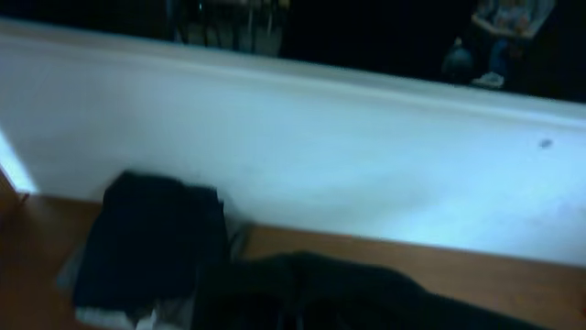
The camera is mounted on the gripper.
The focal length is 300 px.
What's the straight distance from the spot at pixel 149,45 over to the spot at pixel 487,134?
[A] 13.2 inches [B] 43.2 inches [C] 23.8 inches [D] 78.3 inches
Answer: C
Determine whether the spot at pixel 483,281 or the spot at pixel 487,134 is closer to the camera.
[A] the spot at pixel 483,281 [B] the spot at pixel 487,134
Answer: B
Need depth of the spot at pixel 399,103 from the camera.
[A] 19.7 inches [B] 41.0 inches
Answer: A
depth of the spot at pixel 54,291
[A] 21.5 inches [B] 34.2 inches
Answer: A
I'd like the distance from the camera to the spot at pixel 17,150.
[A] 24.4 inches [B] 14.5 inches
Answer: A
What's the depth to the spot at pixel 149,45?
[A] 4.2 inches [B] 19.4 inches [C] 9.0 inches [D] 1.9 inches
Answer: B
